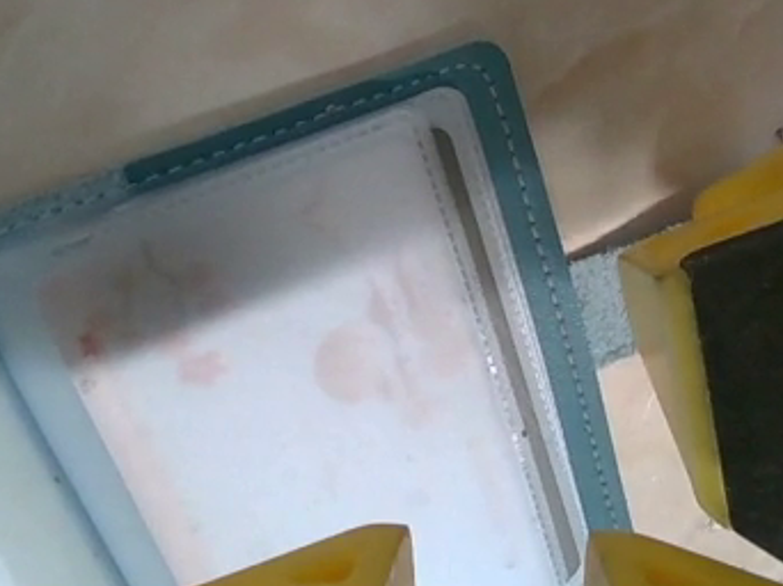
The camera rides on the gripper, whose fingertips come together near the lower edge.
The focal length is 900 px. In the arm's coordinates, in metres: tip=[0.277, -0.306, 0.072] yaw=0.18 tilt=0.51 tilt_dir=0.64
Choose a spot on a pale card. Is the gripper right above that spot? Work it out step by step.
Pale card: at (305, 399)
Spot straight below the gripper: (359, 405)
Offset right in the image: about -0.008 m
Offset up in the image: about 0.002 m
Image right, in the arm's axes = (cos(yaw), sin(yaw)) = (cos(0.18), sin(0.18)) = (0.984, 0.179)
Image up, in the arm's axes = (-sin(yaw), cos(yaw)) = (-0.179, 0.984)
Move = offset right * image right + offset up * image up = -0.008 * (0.984, 0.179) + 0.002 * (-0.179, 0.984) = (-0.008, 0.001) m
Goal = tip + move = (0.277, -0.306) + (-0.008, 0.001) = (0.269, -0.305) m
Distance to move = sqrt((-0.008)^2 + 0.001^2) = 0.008 m
Lined up (within 0.02 m)? 0.008 < 0.02, so yes
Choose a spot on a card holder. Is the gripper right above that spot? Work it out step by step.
Card holder: at (518, 216)
Spot straight below the gripper: (359, 405)
Offset right in the image: about 0.028 m
Offset up in the image: about 0.026 m
Image right, in the arm's axes = (cos(yaw), sin(yaw)) = (cos(0.18), sin(0.18)) = (0.984, 0.179)
Image up, in the arm's axes = (-sin(yaw), cos(yaw)) = (-0.179, 0.984)
Move = offset right * image right + offset up * image up = 0.028 * (0.984, 0.179) + 0.026 * (-0.179, 0.984) = (0.023, 0.031) m
Goal = tip + move = (0.277, -0.306) + (0.023, 0.031) = (0.300, -0.275) m
Distance to move = sqrt(0.023^2 + 0.031^2) = 0.039 m
Lined up (within 0.02 m)? 0.039 >= 0.02, so no
